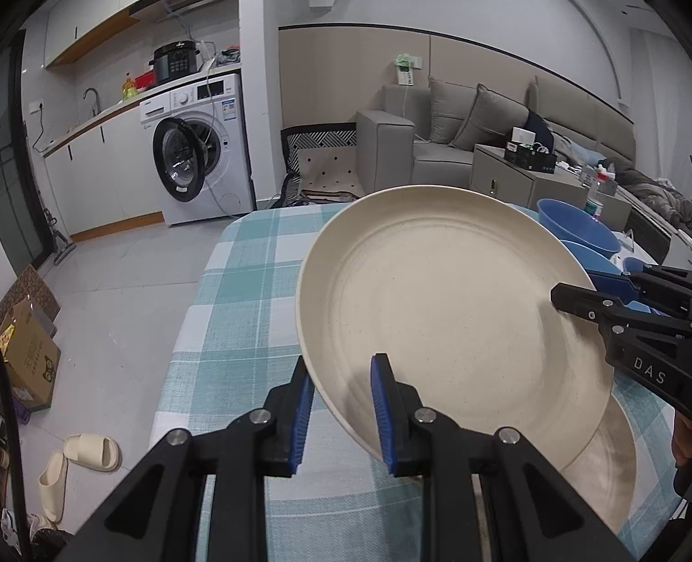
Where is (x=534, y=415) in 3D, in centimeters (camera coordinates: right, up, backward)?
(10.6, -7.4, -11.6)

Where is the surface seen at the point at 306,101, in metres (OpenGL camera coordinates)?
(-0.270, 1.259, -1.647)

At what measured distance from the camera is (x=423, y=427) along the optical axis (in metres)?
0.07

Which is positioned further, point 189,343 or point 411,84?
point 411,84

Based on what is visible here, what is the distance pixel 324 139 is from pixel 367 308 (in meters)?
1.97

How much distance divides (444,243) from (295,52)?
6.549ft

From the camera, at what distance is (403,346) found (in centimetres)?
14.2

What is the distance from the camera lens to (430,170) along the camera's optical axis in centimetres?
124.9

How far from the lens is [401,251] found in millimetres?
179

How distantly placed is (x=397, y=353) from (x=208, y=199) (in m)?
1.62

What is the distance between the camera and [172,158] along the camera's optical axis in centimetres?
122.0

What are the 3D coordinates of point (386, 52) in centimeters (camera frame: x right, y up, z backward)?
(28.0, 158.3, -143.1)

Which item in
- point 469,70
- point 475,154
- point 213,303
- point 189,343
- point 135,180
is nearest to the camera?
point 189,343

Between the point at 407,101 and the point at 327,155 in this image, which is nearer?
the point at 407,101

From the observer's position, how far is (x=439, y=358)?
0.454ft

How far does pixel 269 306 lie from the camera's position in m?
0.31

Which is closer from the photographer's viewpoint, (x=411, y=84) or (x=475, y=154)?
(x=475, y=154)

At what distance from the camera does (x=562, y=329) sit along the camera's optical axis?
5.65 inches

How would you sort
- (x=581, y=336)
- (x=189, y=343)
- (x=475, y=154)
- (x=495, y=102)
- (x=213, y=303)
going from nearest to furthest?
(x=581, y=336) < (x=189, y=343) < (x=213, y=303) < (x=475, y=154) < (x=495, y=102)

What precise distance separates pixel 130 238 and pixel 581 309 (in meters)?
2.12

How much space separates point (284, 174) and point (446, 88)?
48.79 inches

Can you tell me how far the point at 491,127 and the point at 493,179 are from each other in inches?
26.79

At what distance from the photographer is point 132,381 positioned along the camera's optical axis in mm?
686
